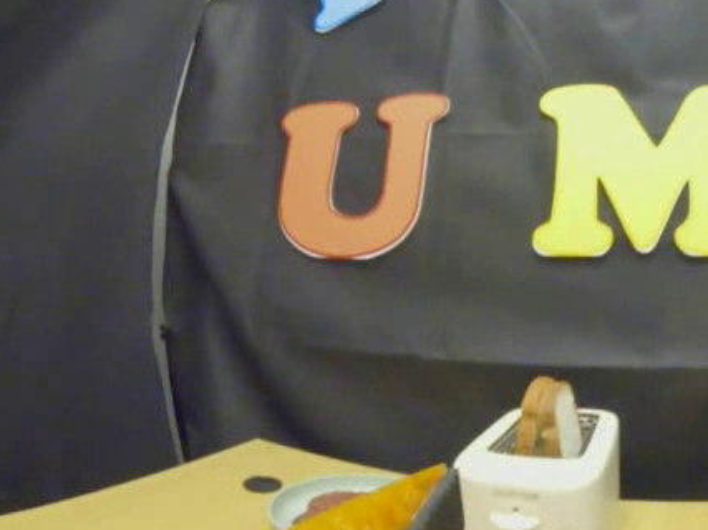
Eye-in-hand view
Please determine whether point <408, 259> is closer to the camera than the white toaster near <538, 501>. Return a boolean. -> False
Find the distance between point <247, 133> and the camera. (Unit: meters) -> 1.088m from the camera.
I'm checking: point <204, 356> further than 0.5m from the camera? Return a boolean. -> True
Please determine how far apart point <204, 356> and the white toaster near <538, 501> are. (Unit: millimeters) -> They're about 859mm apart.
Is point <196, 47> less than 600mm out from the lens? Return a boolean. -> False
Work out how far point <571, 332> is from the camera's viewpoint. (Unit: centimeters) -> The camera is 67.3cm from point <571, 332>.
